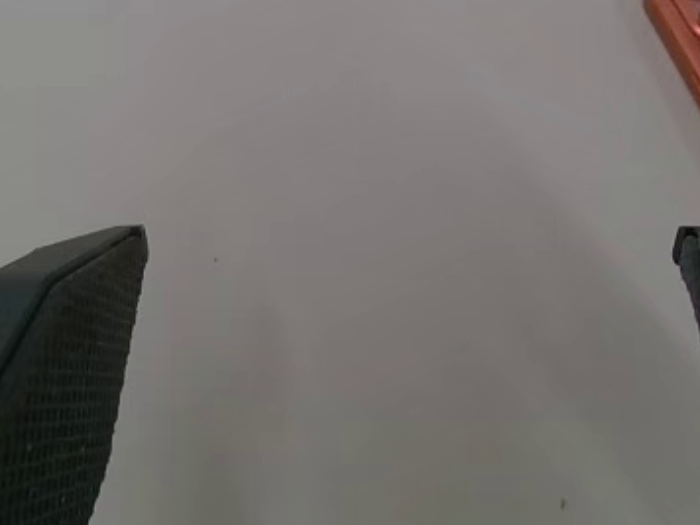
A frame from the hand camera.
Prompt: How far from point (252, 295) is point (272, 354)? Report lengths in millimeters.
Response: Roughly 14 mm in a straight line.

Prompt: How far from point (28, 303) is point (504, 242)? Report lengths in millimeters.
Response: Roughly 119 mm in a straight line.

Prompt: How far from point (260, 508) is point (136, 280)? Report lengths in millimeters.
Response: Roughly 51 mm in a straight line.

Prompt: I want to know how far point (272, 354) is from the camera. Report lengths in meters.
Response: 0.149 m from the camera.

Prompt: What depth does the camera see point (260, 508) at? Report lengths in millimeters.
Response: It's roughly 132 mm from the lens.

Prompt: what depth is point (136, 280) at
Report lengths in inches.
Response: Around 3.9 in.

